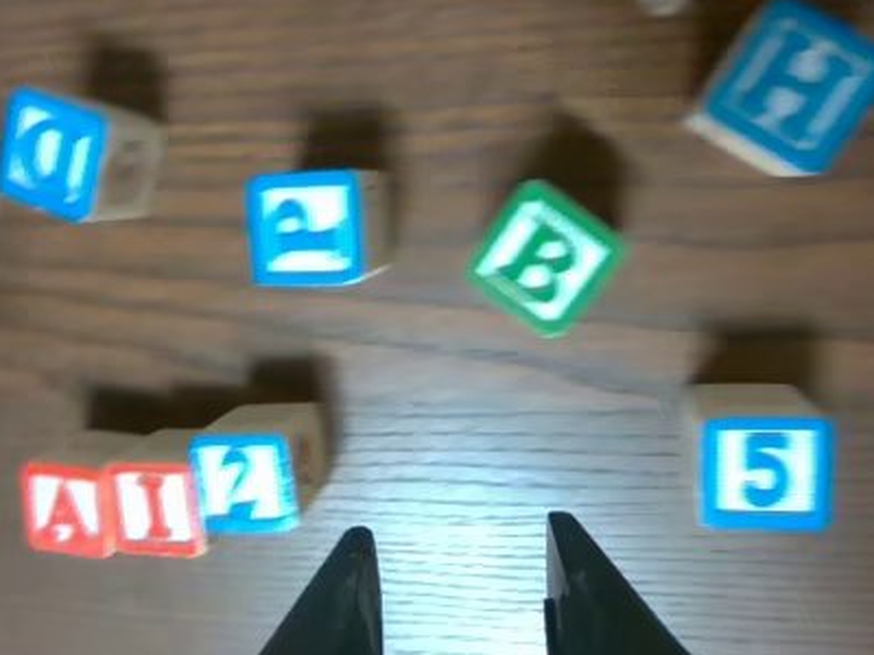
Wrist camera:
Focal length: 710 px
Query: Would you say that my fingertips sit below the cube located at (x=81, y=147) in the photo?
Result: Yes.
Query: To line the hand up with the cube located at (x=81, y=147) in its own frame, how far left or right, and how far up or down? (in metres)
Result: Move the gripper 0.100 metres to the left and 0.034 metres up.
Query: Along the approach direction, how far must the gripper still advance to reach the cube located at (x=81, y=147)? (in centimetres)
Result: It's 12.4 centimetres.
